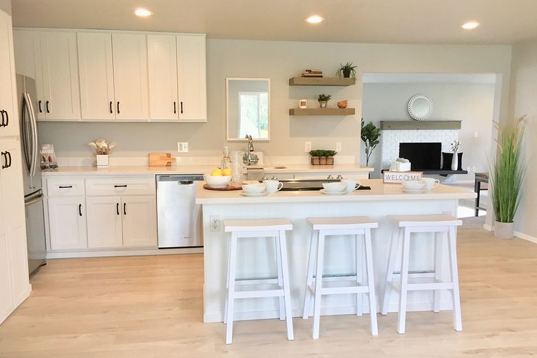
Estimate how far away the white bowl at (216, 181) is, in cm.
298.4
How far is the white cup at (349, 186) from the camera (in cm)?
291.8
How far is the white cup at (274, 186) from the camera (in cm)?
281.8
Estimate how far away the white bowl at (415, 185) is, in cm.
293.4
